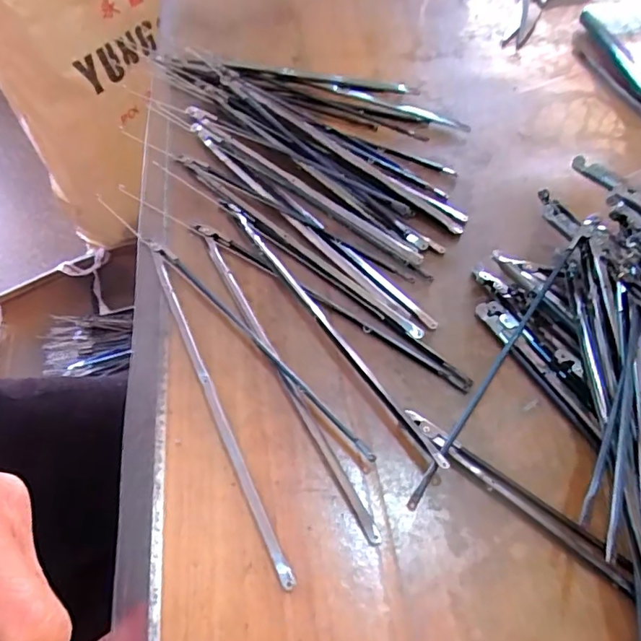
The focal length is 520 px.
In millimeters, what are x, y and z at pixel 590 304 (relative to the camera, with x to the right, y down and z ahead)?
(130, -8, 251)

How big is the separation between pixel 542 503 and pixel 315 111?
27.5 cm

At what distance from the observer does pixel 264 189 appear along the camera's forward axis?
1.013 feet

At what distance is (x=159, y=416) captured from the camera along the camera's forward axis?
0.230 m

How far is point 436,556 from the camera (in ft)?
0.655

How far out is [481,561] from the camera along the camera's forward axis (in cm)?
19.9

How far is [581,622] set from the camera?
18.7 cm

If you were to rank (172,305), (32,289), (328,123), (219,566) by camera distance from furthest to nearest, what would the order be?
(32,289)
(328,123)
(172,305)
(219,566)

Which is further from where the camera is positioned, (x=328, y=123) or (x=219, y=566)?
(x=328, y=123)

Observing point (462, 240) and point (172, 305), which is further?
point (462, 240)

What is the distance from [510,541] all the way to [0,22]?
2.574ft

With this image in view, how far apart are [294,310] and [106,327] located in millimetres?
773

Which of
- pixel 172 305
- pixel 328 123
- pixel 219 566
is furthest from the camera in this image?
pixel 328 123

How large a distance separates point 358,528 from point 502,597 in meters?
0.057

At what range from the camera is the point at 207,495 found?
0.692ft

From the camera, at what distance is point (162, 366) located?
0.245m

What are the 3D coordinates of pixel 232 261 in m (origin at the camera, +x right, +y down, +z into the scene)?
(-0.048, -0.032, 0.281)

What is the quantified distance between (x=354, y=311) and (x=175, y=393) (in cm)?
9.5

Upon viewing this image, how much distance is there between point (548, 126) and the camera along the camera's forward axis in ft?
1.169

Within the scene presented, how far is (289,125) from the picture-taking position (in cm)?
33.4

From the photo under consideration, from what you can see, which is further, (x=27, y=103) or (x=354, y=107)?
(x=27, y=103)

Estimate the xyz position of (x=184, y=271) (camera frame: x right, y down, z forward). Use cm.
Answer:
(-7.1, -2.5, 27.1)

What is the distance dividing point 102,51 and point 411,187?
0.631 meters
